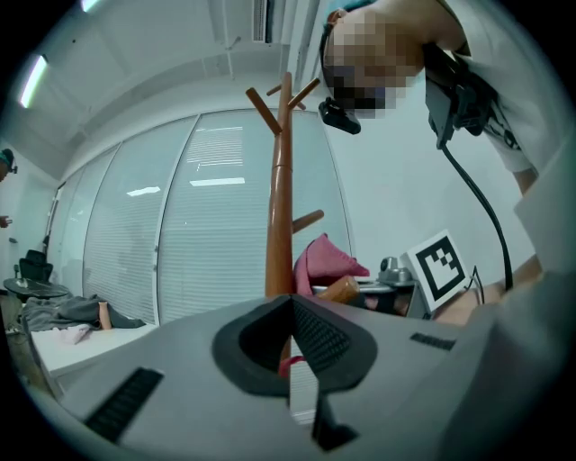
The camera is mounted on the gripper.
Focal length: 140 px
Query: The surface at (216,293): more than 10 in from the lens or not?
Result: Yes
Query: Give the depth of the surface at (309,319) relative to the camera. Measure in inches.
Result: About 3.0 in
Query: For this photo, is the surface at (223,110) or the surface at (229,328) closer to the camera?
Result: The surface at (229,328)
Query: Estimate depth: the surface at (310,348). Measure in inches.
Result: About 2.9 in
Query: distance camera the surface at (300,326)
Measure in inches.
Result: About 3.4 in
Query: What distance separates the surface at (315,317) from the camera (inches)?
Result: About 2.8 in
